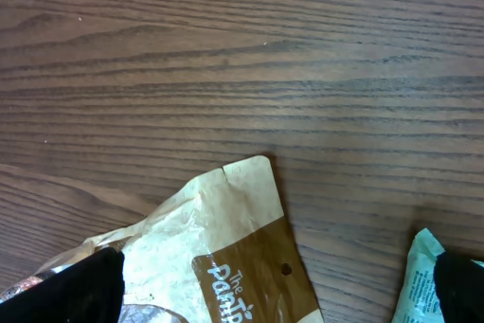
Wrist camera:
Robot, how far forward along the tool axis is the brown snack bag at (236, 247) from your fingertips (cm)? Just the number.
7.0
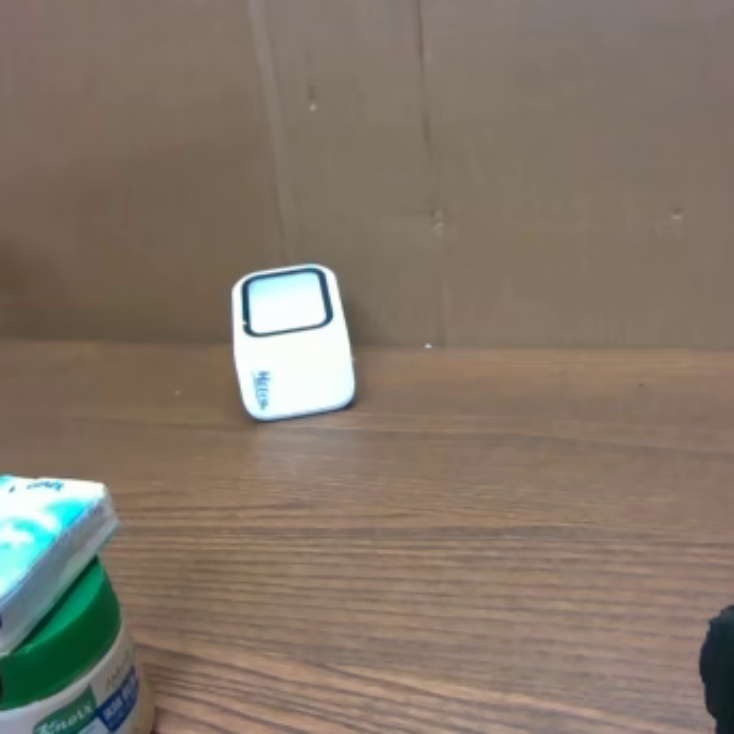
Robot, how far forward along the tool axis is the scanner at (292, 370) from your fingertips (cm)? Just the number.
42.0
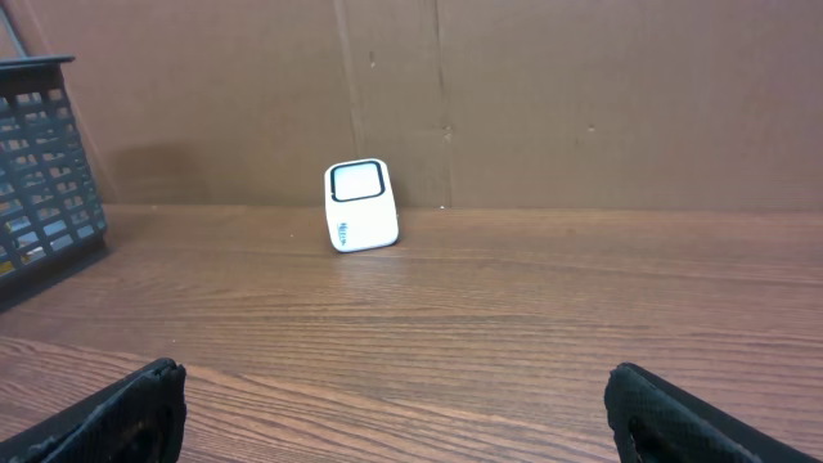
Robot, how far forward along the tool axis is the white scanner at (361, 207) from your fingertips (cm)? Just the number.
42.8
